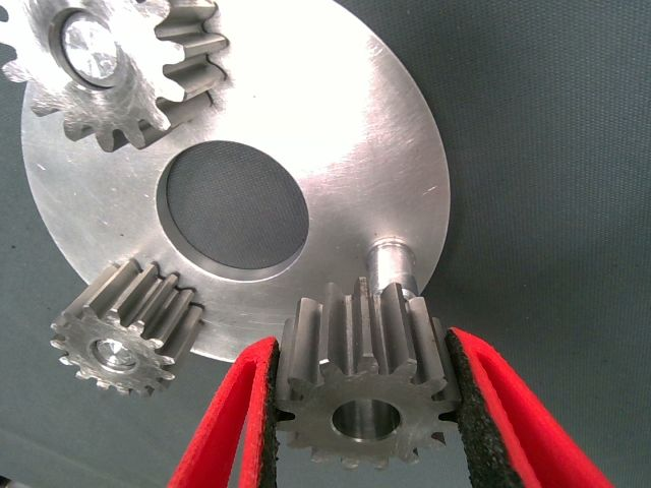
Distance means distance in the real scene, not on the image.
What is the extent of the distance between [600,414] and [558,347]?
47 mm

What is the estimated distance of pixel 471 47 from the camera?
0.327ft

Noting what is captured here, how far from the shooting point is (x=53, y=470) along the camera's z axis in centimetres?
23.4

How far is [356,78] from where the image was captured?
101 mm

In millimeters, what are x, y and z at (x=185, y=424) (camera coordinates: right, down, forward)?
(-72, 87, 196)

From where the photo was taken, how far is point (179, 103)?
0.090m

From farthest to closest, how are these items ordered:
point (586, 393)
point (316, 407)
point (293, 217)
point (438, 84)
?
point (586, 393) > point (293, 217) > point (438, 84) > point (316, 407)

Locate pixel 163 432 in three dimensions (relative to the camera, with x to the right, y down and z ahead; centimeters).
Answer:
(-8.6, 9.4, 20.2)

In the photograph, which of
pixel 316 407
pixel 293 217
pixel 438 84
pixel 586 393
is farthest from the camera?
pixel 586 393

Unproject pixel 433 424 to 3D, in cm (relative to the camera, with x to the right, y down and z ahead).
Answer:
(2.3, 3.8, 8.5)

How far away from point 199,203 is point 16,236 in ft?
0.249

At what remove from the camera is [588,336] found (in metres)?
0.144

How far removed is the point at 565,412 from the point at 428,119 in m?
0.143

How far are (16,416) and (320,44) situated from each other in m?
0.243

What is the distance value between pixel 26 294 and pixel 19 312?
0.53 inches

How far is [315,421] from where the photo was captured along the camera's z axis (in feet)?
0.281

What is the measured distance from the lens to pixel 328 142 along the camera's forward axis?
0.111m

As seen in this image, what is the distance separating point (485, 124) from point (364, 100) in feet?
0.115

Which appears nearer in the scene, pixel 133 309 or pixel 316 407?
pixel 316 407

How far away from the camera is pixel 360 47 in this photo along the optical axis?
0.097 metres

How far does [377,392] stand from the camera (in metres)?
0.080

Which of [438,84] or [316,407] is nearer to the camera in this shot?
[316,407]
